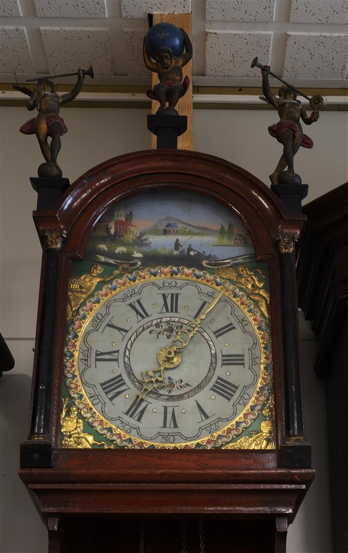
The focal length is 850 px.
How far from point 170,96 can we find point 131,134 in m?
0.75

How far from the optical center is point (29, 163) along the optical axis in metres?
3.09

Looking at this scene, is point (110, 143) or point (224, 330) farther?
point (110, 143)

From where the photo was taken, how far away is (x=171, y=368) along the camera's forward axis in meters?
2.03

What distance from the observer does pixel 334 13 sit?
9.80ft

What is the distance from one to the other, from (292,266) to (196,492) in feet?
1.99

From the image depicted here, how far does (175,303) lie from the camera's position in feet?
6.95

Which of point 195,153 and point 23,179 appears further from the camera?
point 23,179

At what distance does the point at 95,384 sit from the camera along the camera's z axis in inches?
79.0

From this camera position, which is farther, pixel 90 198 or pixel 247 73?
pixel 247 73

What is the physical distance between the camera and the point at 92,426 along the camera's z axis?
76.9 inches

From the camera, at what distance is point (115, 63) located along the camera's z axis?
3.14m

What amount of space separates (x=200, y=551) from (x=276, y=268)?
2.41ft

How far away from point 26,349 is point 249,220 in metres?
0.97

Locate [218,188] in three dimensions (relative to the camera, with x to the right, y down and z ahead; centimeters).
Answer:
(11, -23, 222)

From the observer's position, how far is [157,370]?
6.64 feet

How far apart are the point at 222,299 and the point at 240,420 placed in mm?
317

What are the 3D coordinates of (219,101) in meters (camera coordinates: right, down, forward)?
(0.17, -0.65, 3.18)

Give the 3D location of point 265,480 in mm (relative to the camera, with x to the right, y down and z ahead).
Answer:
(200, 446, 1867)

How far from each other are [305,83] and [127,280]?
1.43 metres

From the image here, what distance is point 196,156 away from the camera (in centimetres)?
223
